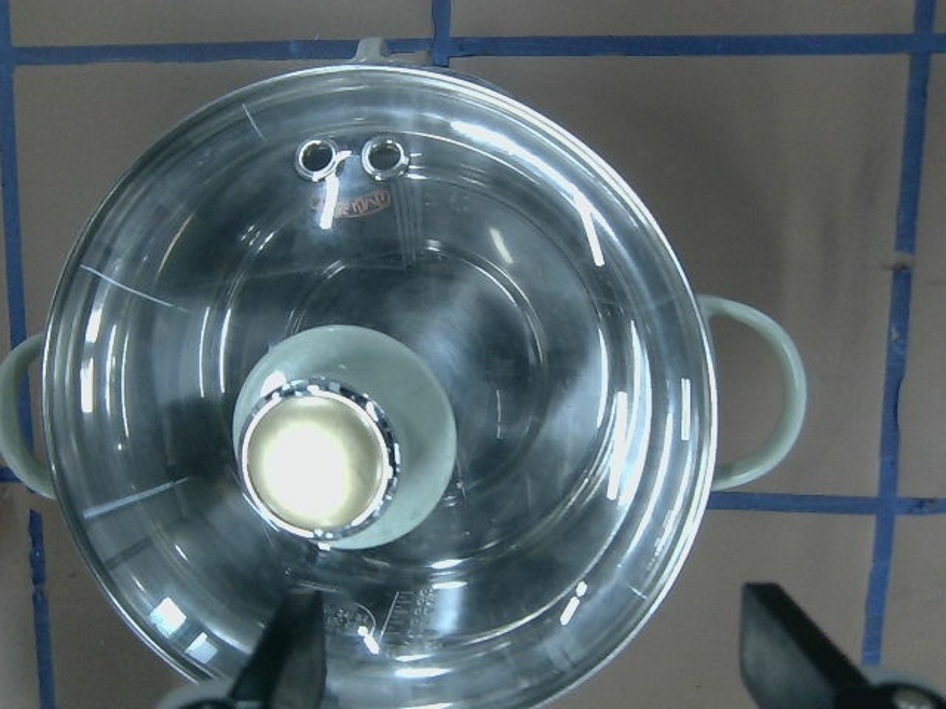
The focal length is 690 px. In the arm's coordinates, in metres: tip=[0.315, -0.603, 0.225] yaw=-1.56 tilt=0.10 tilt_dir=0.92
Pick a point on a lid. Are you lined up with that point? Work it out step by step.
Lid: at (392, 203)
Where the gripper would land: (531, 456)
Offset right in the picture ≈ -0.059 m
Offset up in the picture ≈ 0.119 m
Picture right, in the arm's axes = (cos(yaw), sin(yaw)) = (cos(-1.56), sin(-1.56)) = (0.011, -1.000)
Picture up, in the arm's axes = (-sin(yaw), cos(yaw)) = (1.000, 0.011)
Move = offset right * picture right + offset up * picture up = -0.059 * (0.011, -1.000) + 0.119 * (1.000, 0.011) = (0.118, 0.060) m
New position = tip + move = (0.315, -0.603) + (0.118, 0.060) = (0.433, -0.543) m
Length of the move = sqrt(0.118^2 + 0.060^2) = 0.132 m
Lined up (within 0.02 m)? 0.132 >= 0.02, so no
